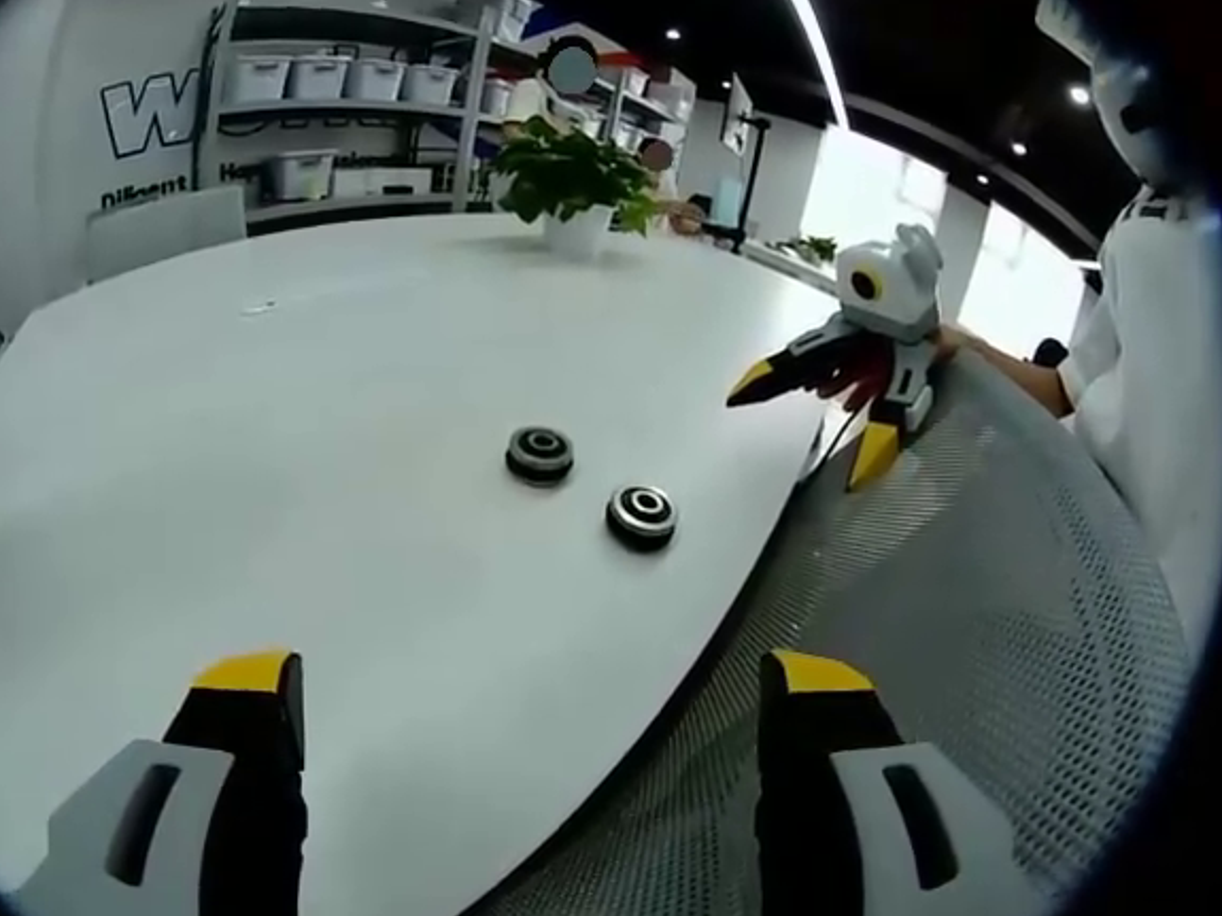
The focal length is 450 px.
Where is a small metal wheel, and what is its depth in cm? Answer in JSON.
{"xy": [640, 515], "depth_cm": 25.0}
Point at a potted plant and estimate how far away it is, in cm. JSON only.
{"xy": [581, 181], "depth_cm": 77.1}
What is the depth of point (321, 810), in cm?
11.1
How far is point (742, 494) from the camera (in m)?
0.31
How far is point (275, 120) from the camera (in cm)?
156.3
